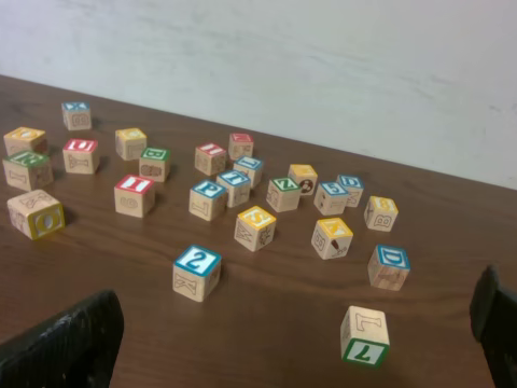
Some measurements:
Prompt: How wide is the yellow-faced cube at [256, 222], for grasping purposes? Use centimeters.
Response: About 4.6 cm

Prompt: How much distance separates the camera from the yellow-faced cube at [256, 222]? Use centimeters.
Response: About 34.9 cm

